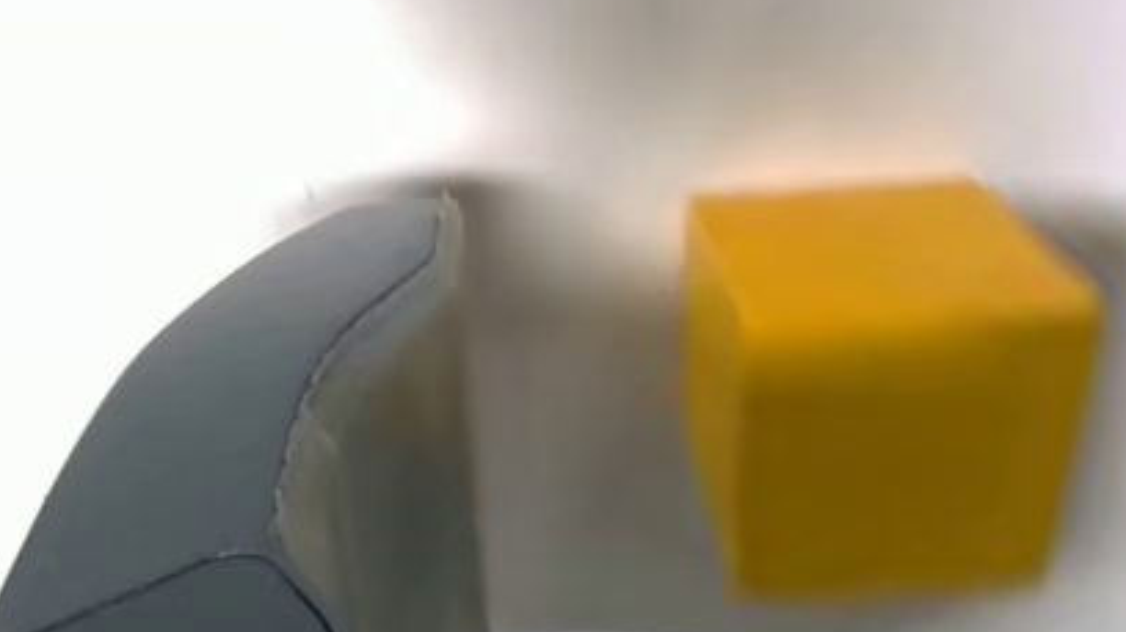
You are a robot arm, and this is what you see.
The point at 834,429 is 40 mm above the table.
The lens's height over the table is 144 mm.
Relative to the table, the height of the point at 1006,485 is 40 mm.
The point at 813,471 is 40 mm above the table.
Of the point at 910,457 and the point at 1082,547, the point at 910,457 is higher.
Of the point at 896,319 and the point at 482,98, the point at 482,98 is lower.
